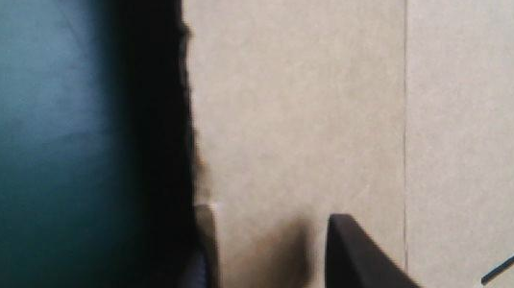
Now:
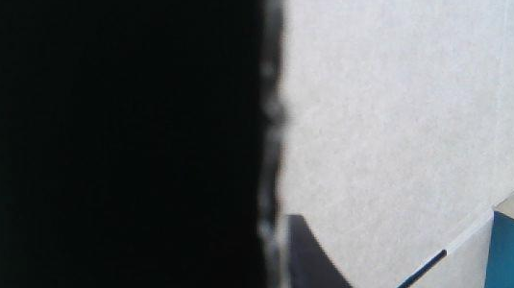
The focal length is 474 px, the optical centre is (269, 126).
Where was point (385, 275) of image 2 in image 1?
[487, 253]
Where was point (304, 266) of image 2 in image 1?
on the gripper
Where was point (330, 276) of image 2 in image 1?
on the gripper
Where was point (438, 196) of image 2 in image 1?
out of view
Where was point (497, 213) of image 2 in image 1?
out of view
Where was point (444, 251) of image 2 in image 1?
out of view
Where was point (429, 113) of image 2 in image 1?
out of view
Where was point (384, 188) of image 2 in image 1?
[488, 171]
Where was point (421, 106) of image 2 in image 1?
out of view
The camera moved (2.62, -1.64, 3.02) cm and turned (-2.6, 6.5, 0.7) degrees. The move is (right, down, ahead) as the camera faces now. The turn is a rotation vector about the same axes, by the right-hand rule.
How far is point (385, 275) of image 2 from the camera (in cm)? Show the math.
Same point in image 1: (487, 253)
Lens distortion: small
Corrected for the turn = (487, 253) rotated by (2.6, -6.5, -0.7) degrees = (424, 223)
Parallax in y = 223 − 275 = -52 px
Pixels from centre = 223 − 126 = 97 px
Depth = (focal length × move down − pixels from centre × move ahead) ÷ parallax = (474 × (-1.64) − 97 × 3.02) ÷ (-52) = (-777.36 − 292.94) ÷ (-52) = -1070.3 ÷ (-52) = 20.6 cm
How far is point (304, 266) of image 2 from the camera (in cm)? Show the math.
Same point in image 1: it moves with the camera, so can't triangulate
Depth ≈ 9.0 cm
